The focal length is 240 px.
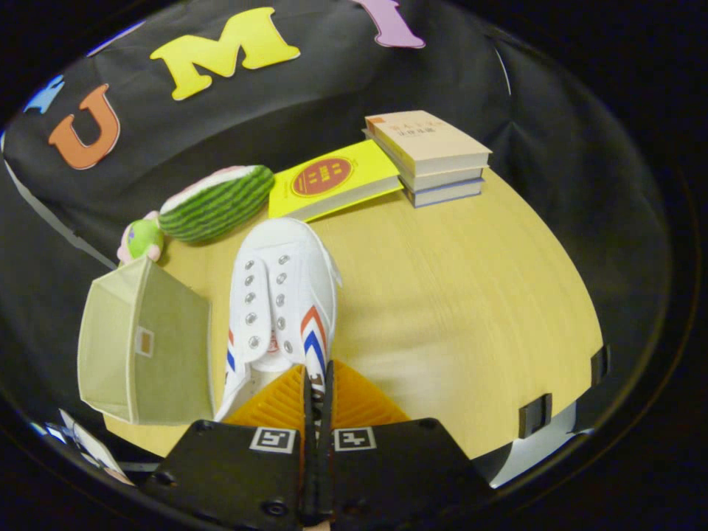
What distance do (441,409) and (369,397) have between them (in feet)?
0.73

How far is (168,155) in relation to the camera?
0.49 meters

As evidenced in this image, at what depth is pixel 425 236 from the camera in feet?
1.39

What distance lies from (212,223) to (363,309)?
1.219 ft

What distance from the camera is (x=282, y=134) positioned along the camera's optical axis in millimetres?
589

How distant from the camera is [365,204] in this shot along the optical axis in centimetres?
49.8

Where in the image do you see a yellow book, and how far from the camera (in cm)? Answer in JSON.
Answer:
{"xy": [333, 181], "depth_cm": 46.6}

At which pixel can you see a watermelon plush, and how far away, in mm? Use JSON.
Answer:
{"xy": [219, 202], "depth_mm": 423}

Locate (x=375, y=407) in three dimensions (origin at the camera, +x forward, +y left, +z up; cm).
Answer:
(8.8, -1.2, -7.0)

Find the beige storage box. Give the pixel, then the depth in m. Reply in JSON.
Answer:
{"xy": [148, 354], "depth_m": 0.202}

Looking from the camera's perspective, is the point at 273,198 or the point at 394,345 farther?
the point at 273,198

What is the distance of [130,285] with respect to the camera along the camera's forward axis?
0.960 ft

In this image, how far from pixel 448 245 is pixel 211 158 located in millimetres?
691

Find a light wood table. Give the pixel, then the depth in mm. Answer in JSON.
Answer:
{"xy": [466, 295], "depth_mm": 339}

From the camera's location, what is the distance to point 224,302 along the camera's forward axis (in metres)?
0.40

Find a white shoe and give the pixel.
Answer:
(280,295)

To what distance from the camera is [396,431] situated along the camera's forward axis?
0.06 m

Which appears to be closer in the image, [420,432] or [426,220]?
[420,432]

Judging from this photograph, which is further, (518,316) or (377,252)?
(377,252)

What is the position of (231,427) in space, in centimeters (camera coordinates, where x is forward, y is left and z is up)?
(5.8, 4.0, -6.6)

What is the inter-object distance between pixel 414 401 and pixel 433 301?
0.538ft

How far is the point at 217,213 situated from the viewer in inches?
16.98
